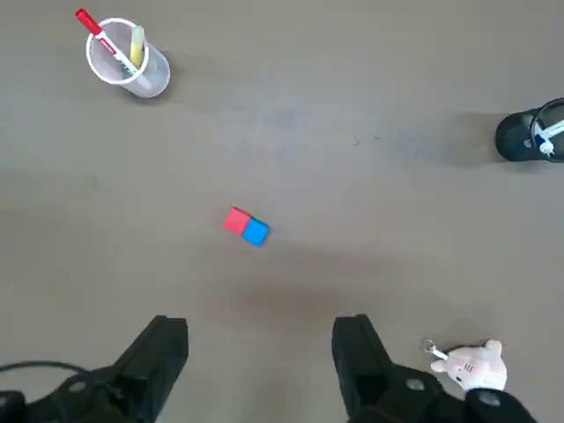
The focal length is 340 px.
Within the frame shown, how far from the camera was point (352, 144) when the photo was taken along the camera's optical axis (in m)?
0.581

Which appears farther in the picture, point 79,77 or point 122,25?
point 79,77

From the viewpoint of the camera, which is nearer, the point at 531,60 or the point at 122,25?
the point at 122,25

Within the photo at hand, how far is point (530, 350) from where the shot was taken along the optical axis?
0.612 metres

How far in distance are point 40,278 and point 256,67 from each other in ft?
1.784

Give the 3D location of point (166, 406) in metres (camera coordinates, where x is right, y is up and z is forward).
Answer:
(-0.225, -0.366, 0.645)

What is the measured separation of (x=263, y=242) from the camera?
0.601m

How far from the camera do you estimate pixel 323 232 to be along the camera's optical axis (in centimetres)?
59.8

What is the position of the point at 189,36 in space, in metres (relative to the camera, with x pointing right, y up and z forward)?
(-0.161, 0.301, 0.570)

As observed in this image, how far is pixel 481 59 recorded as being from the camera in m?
0.561

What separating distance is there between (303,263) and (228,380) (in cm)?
26.3

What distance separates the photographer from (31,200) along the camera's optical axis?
607 mm

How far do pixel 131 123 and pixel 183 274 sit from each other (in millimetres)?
279

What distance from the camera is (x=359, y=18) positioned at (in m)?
0.560

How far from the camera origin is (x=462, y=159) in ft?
1.898

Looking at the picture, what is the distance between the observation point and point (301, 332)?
2.030 ft

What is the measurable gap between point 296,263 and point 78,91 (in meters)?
0.482

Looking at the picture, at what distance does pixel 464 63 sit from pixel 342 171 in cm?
26.9

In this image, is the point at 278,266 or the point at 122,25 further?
the point at 278,266

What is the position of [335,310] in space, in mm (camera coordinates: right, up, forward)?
(91, -172, 612)

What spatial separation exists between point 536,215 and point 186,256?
0.617 meters
